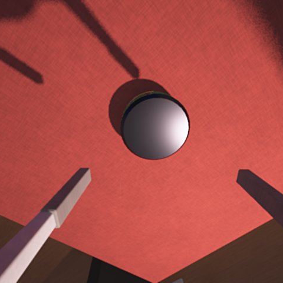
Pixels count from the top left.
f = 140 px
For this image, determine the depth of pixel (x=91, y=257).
roughly 169.4 cm

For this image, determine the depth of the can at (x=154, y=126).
roughly 16.9 cm

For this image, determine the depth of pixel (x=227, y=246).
roughly 174.4 cm

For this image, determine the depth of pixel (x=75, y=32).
roughly 15.8 cm

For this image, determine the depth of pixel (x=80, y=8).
roughly 14.9 cm

